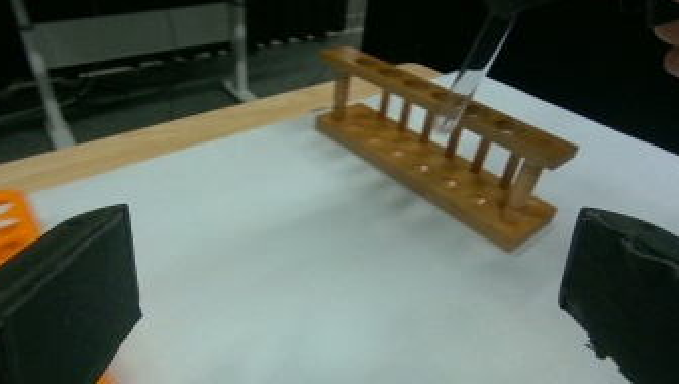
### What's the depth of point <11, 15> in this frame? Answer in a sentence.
The depth is 5.5 feet.

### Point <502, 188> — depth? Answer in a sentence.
Point <502, 188> sits about 1.3 feet away.

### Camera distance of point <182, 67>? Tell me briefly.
About 7.0 feet from the camera.

